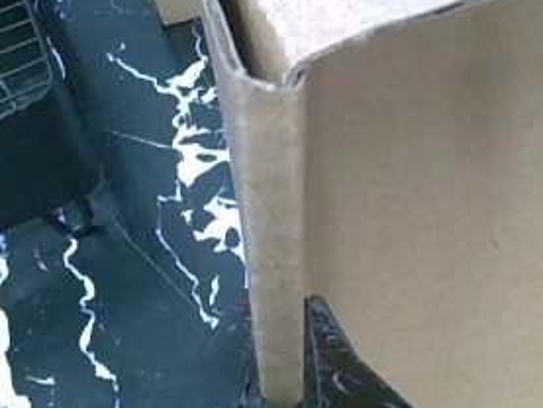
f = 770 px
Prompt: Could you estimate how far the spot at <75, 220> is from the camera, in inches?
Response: 12.4 in

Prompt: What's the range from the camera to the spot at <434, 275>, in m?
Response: 0.188 m

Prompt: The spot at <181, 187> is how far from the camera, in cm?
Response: 31.6 cm

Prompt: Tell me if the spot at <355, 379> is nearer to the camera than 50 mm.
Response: no

